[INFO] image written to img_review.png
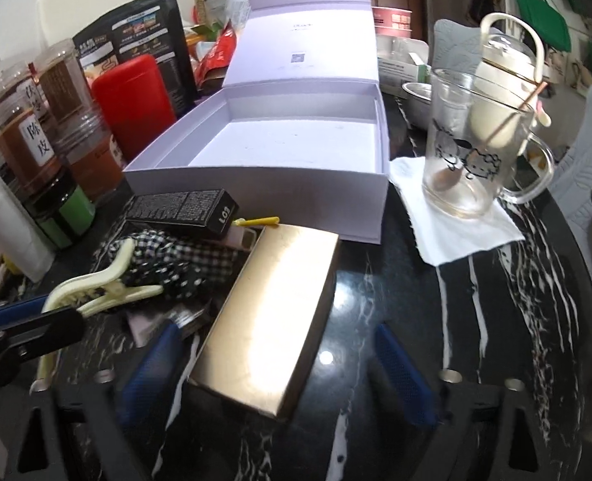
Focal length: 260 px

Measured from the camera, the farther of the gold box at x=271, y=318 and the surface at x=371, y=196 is the surface at x=371, y=196.
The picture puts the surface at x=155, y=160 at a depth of 228 millimetres.
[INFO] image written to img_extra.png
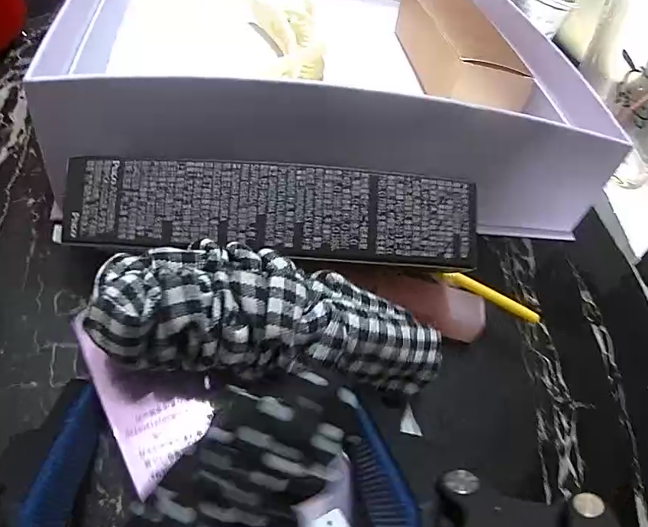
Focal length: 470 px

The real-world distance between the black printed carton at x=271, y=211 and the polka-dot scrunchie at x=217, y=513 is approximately 74 millimetres.
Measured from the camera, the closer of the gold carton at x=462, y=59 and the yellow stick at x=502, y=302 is the yellow stick.
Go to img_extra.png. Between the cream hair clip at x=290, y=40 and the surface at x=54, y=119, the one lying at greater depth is the cream hair clip at x=290, y=40.
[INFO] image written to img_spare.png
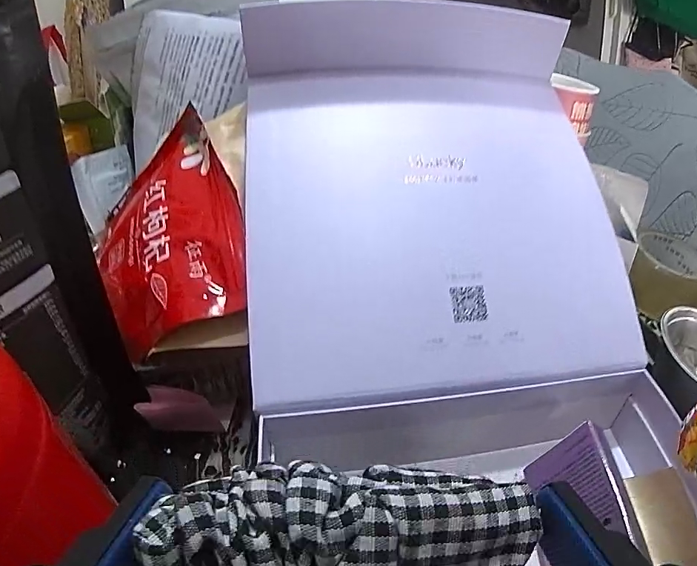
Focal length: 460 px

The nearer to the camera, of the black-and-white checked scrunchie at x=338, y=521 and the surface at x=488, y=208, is the black-and-white checked scrunchie at x=338, y=521.
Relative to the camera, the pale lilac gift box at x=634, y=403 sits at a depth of 228 millimetres.
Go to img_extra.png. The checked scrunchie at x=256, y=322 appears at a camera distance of 96 millimetres.
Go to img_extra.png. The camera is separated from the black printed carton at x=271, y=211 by 120 millimetres.
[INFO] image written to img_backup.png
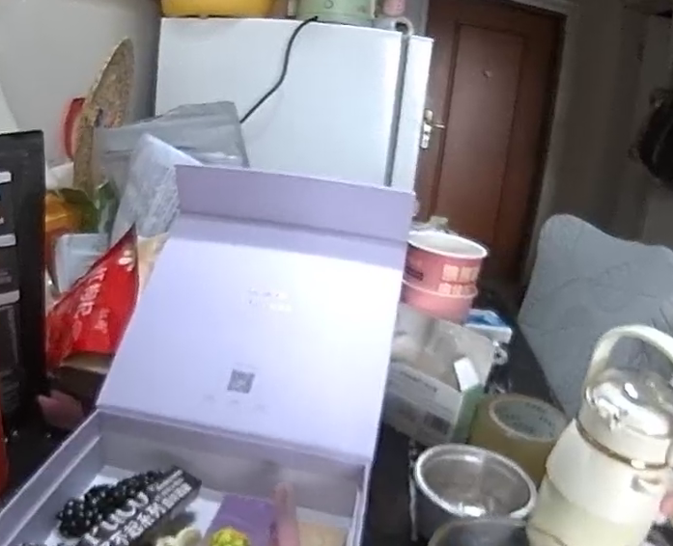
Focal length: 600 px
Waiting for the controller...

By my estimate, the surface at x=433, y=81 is 3778 millimetres from the camera.
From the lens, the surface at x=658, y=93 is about 2125 millimetres away.
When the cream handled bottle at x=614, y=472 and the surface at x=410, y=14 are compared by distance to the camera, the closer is the cream handled bottle at x=614, y=472.
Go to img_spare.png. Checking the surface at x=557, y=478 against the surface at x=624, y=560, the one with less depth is the surface at x=624, y=560.
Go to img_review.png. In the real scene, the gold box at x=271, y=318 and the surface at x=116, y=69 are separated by 346 millimetres, point to point.
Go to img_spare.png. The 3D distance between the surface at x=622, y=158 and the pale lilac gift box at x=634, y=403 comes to 492 millimetres.
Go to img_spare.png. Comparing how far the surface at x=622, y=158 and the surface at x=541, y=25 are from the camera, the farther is the surface at x=622, y=158.
